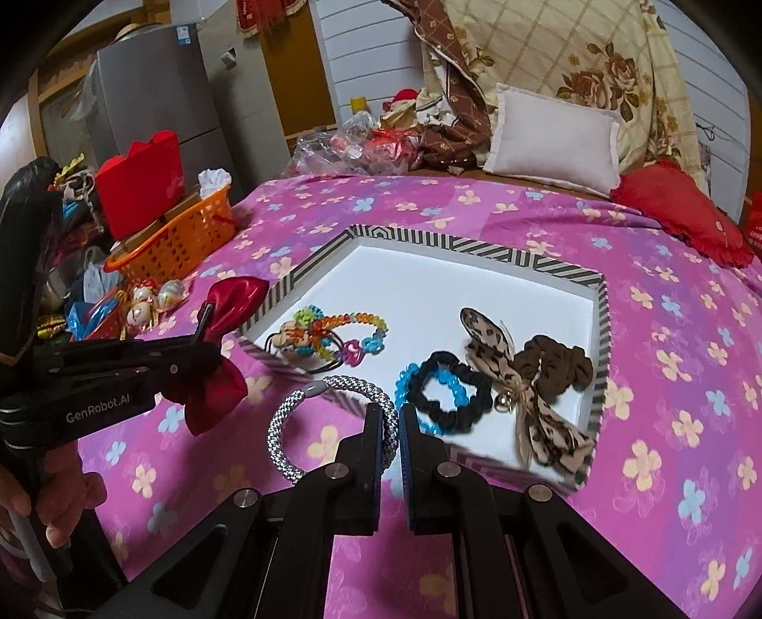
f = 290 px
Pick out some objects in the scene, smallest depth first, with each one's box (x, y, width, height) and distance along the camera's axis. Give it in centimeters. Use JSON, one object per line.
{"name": "brown scrunchie", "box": [511, 335, 82, 69], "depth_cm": 18.3}
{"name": "black scrunchie", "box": [407, 351, 86, 81], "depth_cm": 19.4}
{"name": "blue beaded bracelet", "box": [395, 363, 75, 73], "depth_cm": 23.0}
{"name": "colorful beaded bracelet", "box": [294, 305, 94, 62], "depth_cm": 28.4}
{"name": "orange plastic basket", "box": [104, 186, 131, 99], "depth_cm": 42.2}
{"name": "white pillow", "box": [484, 83, 138, 115], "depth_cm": 60.7}

